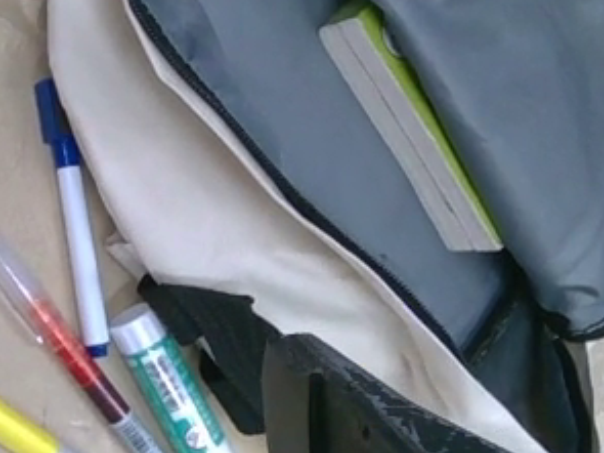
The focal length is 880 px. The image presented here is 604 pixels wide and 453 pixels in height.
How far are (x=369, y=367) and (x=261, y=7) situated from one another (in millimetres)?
154

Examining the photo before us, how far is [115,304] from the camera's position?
32.8 cm

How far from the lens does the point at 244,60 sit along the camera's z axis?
36.4 cm

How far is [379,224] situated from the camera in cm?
42.0

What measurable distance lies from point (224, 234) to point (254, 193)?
0.060 ft

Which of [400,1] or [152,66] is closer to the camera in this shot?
[152,66]

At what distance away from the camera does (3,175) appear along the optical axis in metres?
0.30

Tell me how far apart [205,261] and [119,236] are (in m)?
0.04

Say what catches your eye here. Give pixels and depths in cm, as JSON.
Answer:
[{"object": "flat notebook", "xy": [412, 128], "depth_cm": 41.2}]

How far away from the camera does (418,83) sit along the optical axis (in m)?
0.41

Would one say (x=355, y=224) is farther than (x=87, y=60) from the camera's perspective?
Yes

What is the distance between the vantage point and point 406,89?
40.3 cm

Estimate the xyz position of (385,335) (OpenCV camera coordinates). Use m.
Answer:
(0.029, 0.041, 0.347)

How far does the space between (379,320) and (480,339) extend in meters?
0.13

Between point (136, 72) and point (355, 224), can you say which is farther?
point (355, 224)

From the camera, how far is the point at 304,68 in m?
0.39

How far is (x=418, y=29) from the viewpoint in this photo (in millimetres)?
390

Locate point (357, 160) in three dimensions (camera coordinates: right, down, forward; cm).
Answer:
(2.3, -3.0, 41.2)
